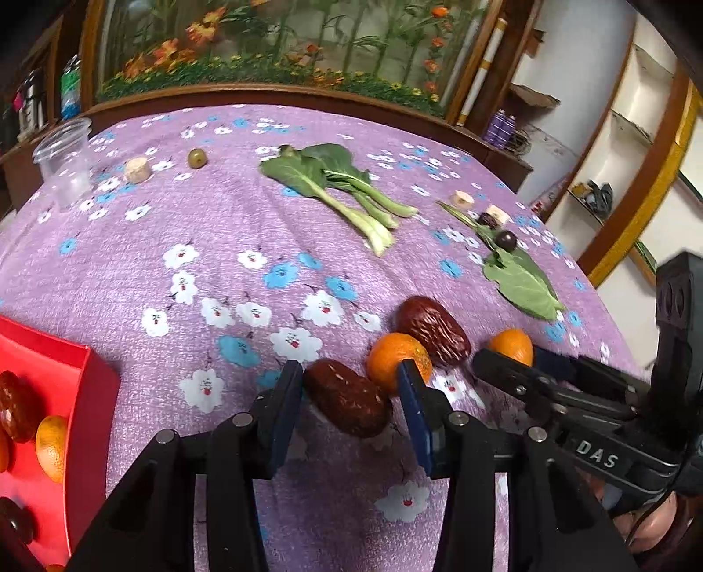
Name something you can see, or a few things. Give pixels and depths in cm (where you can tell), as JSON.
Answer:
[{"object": "date", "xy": [347, 403], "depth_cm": 10.9}, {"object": "red tray", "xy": [94, 387]}]

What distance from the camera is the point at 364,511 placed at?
9.5 centimetres

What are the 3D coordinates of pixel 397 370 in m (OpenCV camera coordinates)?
(0.021, 0.033, 0.117)

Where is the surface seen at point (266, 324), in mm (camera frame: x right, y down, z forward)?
(-48, 16, 147)

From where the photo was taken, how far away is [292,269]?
0.573 feet

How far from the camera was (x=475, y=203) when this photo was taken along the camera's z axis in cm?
36.3

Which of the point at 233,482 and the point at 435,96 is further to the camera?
the point at 435,96

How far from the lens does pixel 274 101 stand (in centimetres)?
86.9

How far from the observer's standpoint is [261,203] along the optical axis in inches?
8.53

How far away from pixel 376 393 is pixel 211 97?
120.5 cm

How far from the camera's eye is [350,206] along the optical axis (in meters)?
0.249

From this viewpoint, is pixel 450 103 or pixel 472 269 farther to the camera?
pixel 450 103

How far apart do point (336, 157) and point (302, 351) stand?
224mm

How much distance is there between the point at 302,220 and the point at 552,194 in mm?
1420

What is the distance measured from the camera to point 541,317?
0.222 m

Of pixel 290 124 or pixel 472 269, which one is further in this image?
pixel 290 124

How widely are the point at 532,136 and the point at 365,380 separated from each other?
6.092 ft

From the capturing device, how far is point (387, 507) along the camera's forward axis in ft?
0.322
